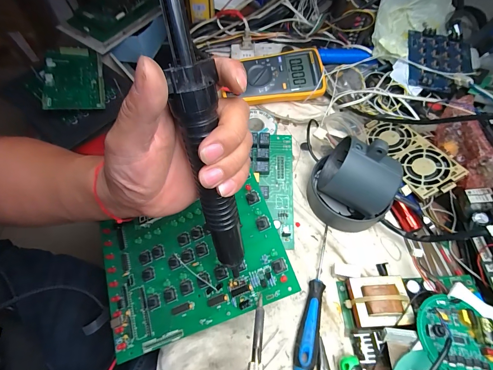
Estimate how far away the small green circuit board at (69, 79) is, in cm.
65.2
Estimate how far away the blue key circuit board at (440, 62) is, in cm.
47.0
